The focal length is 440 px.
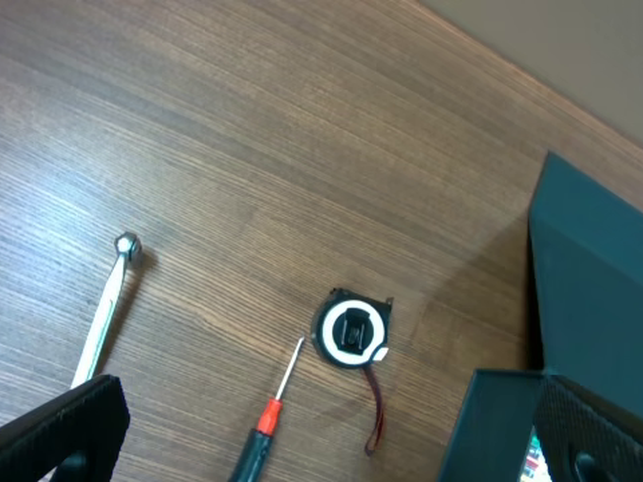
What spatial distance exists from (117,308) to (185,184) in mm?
104

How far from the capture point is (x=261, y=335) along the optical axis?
1.079 feet

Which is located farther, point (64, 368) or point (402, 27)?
point (402, 27)

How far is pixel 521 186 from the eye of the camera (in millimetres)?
423

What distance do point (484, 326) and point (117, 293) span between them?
296mm

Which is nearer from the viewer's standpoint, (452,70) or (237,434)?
(237,434)

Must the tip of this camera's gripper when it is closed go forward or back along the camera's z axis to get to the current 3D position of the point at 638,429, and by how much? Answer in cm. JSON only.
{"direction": "back", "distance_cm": 2.9}

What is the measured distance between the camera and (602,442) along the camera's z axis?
0.235 ft

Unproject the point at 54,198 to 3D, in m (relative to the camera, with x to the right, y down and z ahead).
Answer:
(-0.191, -0.030, 0.315)

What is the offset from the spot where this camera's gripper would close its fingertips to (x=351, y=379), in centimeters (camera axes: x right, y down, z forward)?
(2.2, 7.4, 24.2)

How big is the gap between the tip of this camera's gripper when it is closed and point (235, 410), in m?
0.24

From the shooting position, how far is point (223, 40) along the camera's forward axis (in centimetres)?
37.8

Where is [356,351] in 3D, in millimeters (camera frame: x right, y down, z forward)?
(25, 78, 305)

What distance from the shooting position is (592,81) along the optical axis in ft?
1.45

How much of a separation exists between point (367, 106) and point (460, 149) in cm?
9.9

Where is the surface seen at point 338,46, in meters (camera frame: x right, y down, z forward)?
(0.016, -0.183, 0.407)

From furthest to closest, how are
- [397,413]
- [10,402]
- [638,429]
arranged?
[397,413] → [10,402] → [638,429]

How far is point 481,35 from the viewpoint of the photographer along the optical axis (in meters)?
0.45

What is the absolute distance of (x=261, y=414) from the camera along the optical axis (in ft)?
1.04

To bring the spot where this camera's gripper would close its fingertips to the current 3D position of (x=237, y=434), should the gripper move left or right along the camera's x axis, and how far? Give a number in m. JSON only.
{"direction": "left", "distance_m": 0.061}

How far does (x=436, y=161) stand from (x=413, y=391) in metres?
0.21

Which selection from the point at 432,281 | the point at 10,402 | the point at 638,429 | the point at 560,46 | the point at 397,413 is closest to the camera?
the point at 638,429

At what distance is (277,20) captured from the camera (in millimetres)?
397

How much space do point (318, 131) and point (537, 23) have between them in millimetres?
245

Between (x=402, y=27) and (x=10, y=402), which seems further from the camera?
(x=402, y=27)

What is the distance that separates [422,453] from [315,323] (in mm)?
133

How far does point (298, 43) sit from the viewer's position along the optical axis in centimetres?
39.7
